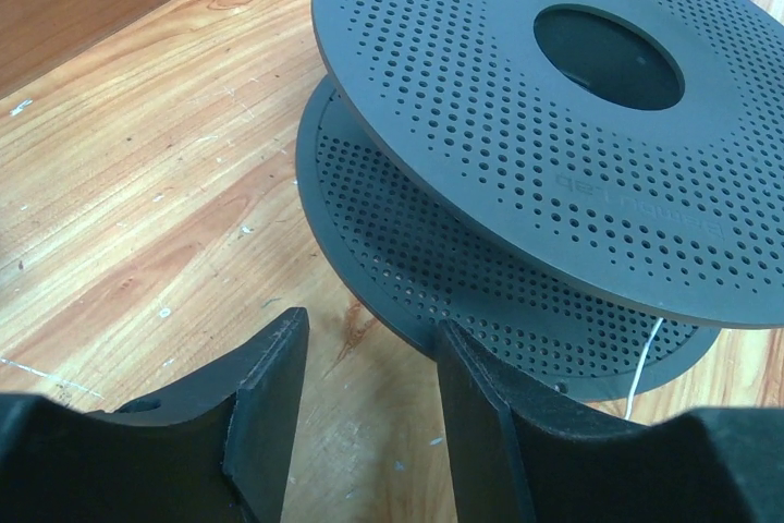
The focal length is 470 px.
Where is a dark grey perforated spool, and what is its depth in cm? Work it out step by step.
Position in the image: (425, 272)
Endpoints: (296, 160), (622, 395)
Span in pixels = √((622 - 296)² + (395 - 160)²) = 402 px
Actual span ≈ 14.3 cm
Depth = focal length × actual span / span in pixels = 470 × 14.3 / 402 = 16.7 cm
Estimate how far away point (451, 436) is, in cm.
11.7
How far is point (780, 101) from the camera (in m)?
0.155
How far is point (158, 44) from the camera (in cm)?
20.7
